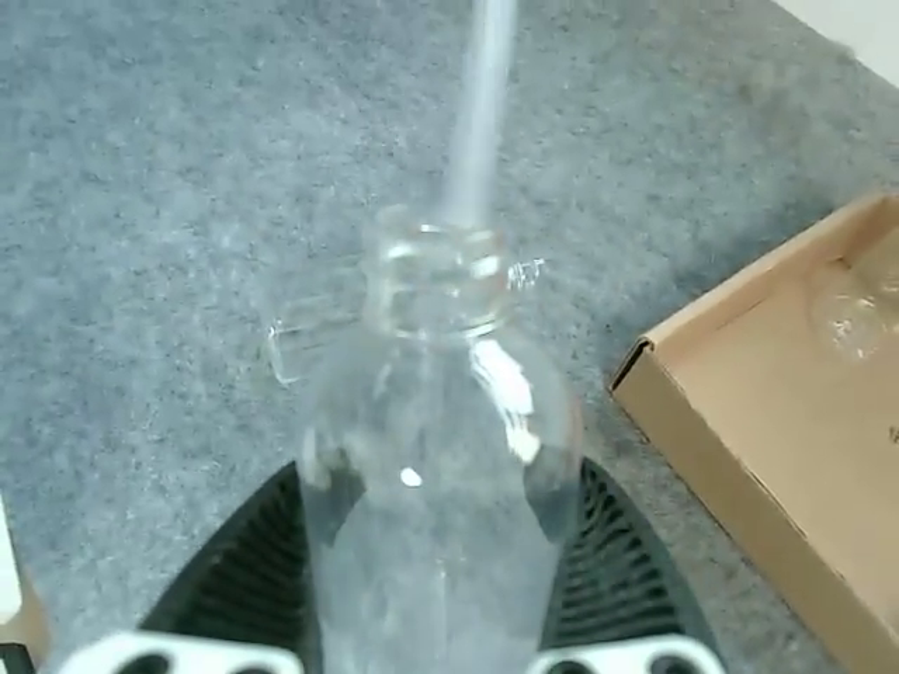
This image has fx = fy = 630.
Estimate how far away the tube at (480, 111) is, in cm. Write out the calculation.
Physical span ≈ 2.3 cm
Opposite edges: (459, 109), (504, 115)
Span in pixels = √((504 - 459)² + (115 - 109)²) = 45 px
Distance = focal length · physical span / span in pixels = 630 · 2.3 / 45 = 32.2 cm
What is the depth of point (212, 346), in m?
0.244
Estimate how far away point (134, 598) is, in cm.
19.7
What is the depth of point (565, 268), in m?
0.284
